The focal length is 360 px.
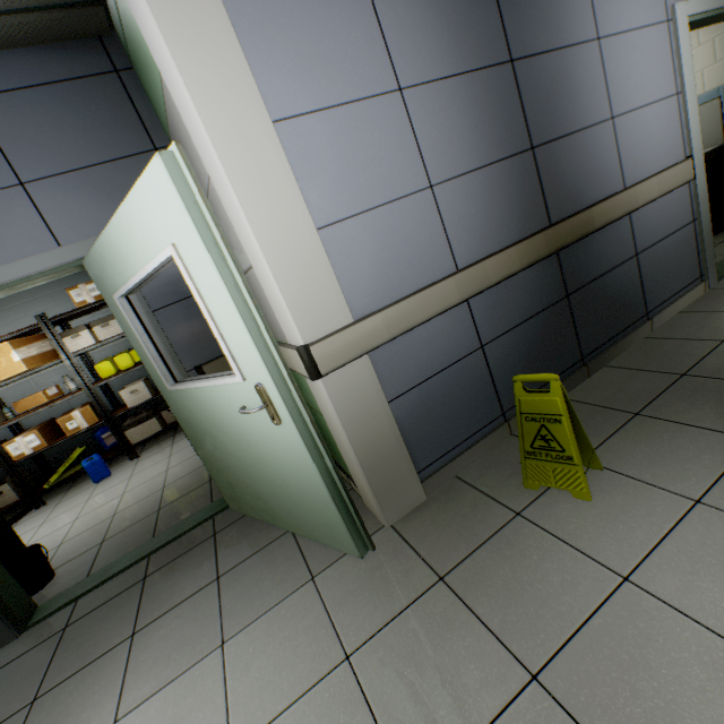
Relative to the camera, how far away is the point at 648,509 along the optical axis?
5.11ft

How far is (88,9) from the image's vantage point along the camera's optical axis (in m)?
2.11

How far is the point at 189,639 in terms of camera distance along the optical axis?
1869 mm

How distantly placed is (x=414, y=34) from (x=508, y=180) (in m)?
0.91

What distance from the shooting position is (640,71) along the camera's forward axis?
258cm

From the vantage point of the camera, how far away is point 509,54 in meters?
2.10

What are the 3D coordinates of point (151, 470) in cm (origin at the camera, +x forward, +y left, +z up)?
(455, 265, -136)

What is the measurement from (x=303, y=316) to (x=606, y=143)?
8.18 ft

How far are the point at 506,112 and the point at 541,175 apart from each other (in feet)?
1.44

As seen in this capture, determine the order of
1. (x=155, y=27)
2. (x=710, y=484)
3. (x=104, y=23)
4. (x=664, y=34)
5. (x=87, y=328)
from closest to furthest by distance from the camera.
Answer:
(x=155, y=27)
(x=710, y=484)
(x=104, y=23)
(x=664, y=34)
(x=87, y=328)

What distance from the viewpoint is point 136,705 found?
1.64m

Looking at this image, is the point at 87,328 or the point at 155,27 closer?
the point at 155,27

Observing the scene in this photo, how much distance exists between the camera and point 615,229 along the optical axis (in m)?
2.65

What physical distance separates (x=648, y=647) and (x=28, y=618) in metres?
3.61

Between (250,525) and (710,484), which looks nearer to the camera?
(710,484)

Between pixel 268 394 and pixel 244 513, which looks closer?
pixel 268 394

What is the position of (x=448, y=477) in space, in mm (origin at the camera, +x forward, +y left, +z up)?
(2219, -530, -711)

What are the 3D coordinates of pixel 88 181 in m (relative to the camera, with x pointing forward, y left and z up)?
(2.36, 1.78, 1.18)

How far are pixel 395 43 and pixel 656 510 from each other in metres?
2.50

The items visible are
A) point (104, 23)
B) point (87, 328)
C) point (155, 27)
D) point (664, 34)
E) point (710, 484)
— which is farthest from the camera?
point (87, 328)

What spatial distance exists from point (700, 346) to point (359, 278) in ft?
8.01

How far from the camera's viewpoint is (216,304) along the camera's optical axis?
5.18ft

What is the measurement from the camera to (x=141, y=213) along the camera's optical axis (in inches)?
62.9
